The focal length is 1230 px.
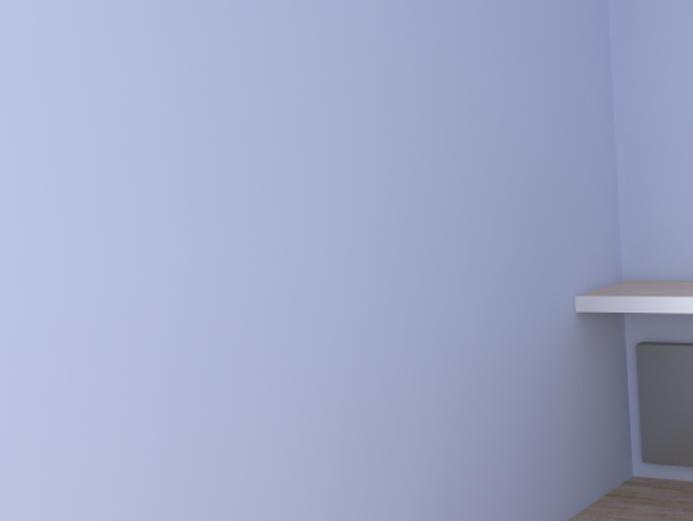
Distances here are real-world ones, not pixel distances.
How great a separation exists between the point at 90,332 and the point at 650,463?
9.69 feet

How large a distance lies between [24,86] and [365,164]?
120 centimetres

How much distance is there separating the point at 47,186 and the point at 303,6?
101cm

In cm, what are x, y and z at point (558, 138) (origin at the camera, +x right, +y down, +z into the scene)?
(80, -46, 458)

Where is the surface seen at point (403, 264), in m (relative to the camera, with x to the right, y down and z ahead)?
(0.17, 0.01, 3.73)

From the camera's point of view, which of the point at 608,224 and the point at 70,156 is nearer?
the point at 70,156

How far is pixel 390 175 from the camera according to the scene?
368 cm

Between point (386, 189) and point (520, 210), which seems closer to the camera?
point (386, 189)

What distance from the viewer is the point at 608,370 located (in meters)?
4.93

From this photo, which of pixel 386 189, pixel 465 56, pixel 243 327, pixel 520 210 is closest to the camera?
pixel 243 327

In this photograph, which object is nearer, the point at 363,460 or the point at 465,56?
the point at 363,460

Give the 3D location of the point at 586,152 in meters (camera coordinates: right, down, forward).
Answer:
(0.94, -0.43, 4.78)

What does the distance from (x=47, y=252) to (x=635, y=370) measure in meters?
3.05

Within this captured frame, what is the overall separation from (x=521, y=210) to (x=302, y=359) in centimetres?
132

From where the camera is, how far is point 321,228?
11.2 ft

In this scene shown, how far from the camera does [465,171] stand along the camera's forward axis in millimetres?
4029

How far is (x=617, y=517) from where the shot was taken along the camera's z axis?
4.59 m

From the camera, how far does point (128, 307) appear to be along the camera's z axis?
2.84 metres

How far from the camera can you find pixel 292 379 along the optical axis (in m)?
3.30

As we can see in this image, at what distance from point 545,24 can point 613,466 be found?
181 cm

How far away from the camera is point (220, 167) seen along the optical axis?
3082 mm

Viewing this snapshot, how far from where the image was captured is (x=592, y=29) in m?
4.83

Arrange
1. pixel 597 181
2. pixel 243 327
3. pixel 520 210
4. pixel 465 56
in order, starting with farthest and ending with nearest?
pixel 597 181, pixel 520 210, pixel 465 56, pixel 243 327
